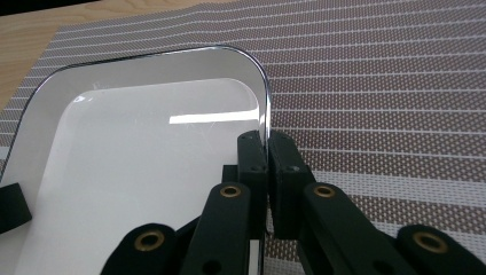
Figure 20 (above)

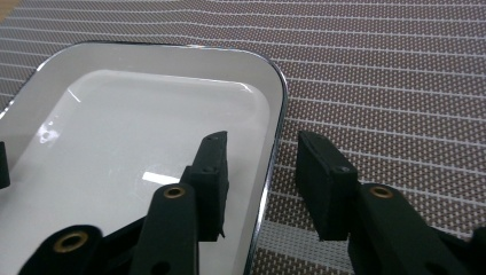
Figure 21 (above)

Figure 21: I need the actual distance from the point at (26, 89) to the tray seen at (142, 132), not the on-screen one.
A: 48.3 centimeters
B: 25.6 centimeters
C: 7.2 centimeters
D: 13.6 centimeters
C: 7.2 centimeters
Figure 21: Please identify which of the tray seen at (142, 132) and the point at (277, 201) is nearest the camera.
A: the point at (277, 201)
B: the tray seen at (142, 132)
A: the point at (277, 201)
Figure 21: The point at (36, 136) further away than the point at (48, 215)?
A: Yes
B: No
A: Yes
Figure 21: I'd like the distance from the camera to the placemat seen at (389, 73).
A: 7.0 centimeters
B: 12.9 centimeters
B: 12.9 centimeters
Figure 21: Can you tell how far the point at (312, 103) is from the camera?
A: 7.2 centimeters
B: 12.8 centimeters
B: 12.8 centimeters
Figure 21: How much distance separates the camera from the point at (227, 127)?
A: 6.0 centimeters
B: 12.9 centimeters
B: 12.9 centimeters
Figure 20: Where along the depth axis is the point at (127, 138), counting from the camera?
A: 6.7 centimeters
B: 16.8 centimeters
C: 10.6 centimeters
B: 16.8 centimeters
